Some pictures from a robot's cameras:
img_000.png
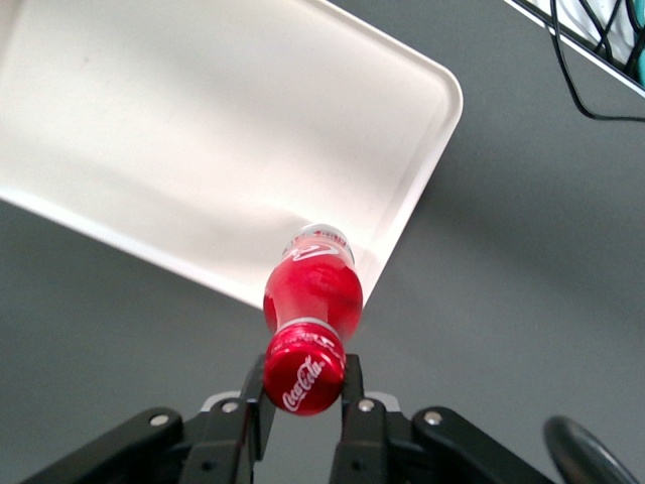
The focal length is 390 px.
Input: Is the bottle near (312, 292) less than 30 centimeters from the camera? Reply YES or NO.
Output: YES
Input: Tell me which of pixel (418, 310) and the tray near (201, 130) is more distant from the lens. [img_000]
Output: pixel (418, 310)
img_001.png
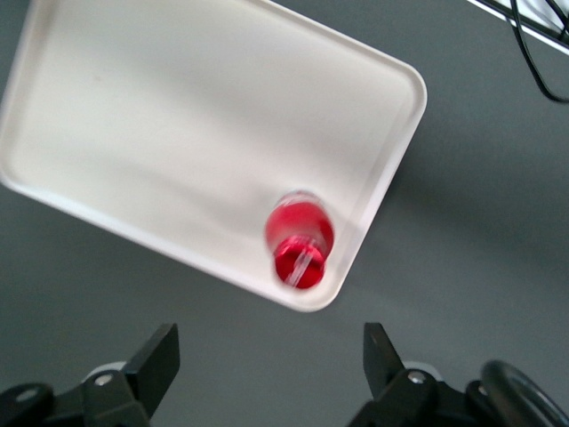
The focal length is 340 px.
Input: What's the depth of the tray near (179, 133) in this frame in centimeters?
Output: 34.0
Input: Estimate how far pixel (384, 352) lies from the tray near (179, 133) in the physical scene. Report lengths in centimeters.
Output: 29.6
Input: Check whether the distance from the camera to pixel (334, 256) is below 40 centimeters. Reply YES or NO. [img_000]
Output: YES
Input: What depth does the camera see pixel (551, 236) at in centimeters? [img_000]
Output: 38.5
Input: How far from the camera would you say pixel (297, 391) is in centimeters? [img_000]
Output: 12.5
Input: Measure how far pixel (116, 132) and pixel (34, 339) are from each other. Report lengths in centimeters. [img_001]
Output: 24.6
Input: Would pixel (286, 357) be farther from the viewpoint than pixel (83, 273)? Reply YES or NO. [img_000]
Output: NO
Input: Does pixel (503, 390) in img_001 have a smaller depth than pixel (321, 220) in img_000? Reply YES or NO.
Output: YES
